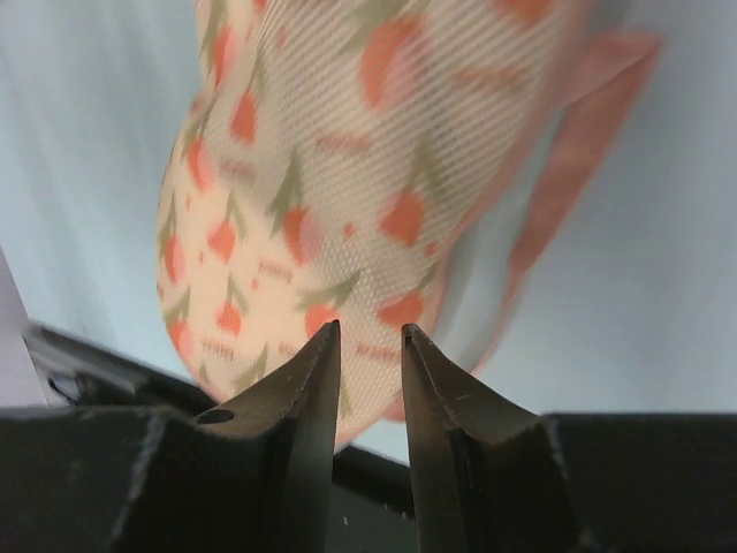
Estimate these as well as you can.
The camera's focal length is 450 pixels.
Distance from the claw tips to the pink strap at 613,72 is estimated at 11.7 cm.
